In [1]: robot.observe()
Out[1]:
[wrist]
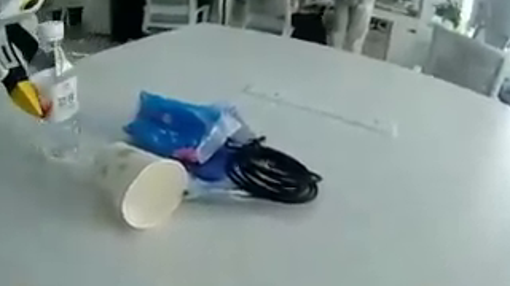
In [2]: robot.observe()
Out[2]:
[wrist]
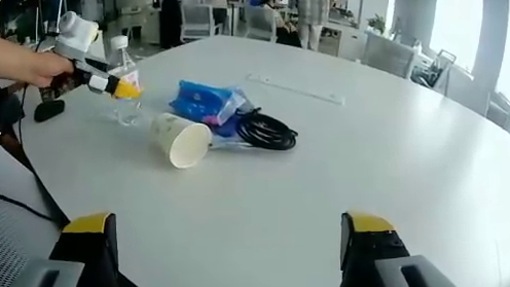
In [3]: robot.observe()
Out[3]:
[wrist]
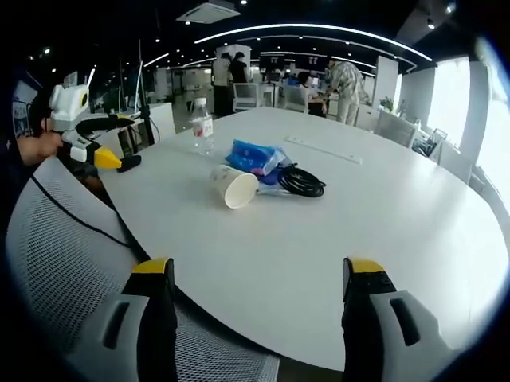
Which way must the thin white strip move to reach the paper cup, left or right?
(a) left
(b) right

(a)

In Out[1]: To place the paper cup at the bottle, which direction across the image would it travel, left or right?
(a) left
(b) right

(a)

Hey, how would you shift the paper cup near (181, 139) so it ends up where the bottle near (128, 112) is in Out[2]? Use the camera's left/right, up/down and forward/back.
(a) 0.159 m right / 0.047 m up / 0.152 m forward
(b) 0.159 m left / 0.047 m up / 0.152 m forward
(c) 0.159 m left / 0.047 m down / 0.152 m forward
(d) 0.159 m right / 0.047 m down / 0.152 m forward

(b)

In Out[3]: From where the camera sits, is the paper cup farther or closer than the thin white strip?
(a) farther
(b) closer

(b)

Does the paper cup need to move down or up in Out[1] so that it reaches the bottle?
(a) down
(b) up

(b)

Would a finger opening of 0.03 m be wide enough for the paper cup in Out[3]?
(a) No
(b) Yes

(a)

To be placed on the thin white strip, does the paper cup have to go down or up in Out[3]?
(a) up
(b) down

(a)

